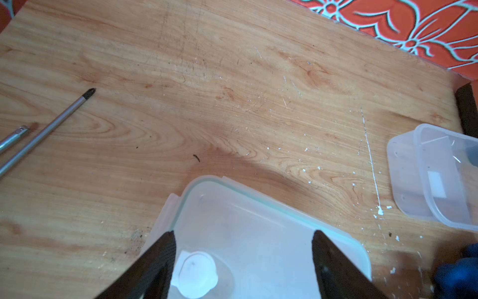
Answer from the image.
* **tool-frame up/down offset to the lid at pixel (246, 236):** Down: 10.2 cm
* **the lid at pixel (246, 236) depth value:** 21.0 cm
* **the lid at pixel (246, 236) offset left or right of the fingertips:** Right: 0.6 cm
